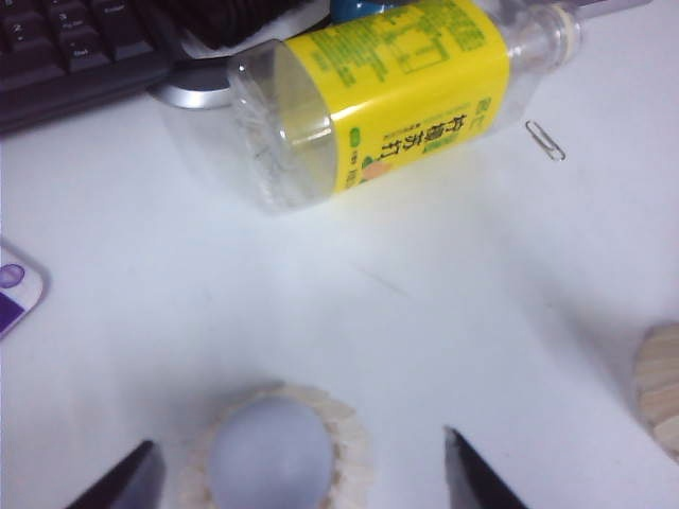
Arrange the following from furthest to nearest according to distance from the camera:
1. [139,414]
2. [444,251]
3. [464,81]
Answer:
[444,251] > [464,81] > [139,414]

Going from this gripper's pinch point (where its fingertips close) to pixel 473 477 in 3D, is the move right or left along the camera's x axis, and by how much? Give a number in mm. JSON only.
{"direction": "right", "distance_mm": 30}

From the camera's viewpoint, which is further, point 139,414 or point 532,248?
point 532,248

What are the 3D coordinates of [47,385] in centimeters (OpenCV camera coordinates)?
(-10.8, 4.6, 17.3)

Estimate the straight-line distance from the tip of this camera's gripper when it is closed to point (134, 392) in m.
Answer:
0.10

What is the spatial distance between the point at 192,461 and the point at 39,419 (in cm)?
5.5

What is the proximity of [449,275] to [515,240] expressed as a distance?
1.50 inches

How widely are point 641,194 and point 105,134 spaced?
0.26 metres

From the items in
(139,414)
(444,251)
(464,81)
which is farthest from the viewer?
(444,251)

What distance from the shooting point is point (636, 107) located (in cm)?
27.2

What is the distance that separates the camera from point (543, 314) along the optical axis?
20.6 cm

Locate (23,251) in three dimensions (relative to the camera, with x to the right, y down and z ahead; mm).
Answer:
(-131, -2, 195)

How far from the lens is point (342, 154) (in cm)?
18.6

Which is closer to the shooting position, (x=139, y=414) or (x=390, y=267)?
(x=139, y=414)

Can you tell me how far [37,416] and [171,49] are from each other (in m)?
0.16

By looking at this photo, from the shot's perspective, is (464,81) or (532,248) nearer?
(464,81)

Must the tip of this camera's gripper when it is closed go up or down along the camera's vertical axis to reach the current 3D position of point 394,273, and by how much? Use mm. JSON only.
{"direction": "up", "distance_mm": 30}

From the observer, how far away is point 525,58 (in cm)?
21.0

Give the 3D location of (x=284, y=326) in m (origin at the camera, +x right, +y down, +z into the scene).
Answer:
(-0.025, 0.028, 0.192)

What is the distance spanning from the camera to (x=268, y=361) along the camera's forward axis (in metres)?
0.18

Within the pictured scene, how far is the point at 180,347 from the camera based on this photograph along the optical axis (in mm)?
184

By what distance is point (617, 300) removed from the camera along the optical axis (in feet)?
0.70

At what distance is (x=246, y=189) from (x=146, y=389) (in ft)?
0.31

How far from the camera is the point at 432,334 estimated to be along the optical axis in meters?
0.20

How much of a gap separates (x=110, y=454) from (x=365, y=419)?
88 millimetres

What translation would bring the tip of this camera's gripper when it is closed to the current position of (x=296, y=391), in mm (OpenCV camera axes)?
(-10, 13, 86)

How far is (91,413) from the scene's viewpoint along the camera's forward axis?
0.558 feet
